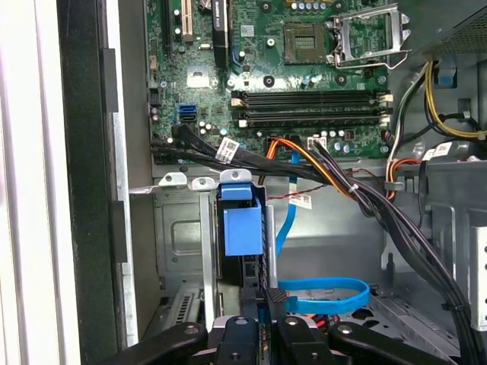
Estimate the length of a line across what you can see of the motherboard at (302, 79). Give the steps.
Real span ≈ 24.6 cm
Edges: (148, 79), (386, 79)
Apparent span = 386 - 148 = 238 px
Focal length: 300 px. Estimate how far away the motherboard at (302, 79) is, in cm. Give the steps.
Depth = focal length · real span / apparent span = 300 · 24.6 / 238 = 31.0 cm
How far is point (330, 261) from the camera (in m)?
0.335
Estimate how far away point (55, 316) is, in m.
0.322
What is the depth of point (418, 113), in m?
0.327
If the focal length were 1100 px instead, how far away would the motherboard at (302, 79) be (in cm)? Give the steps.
Depth = focal length · real span / apparent span = 1100 · 24.6 / 238 = 113.7 cm
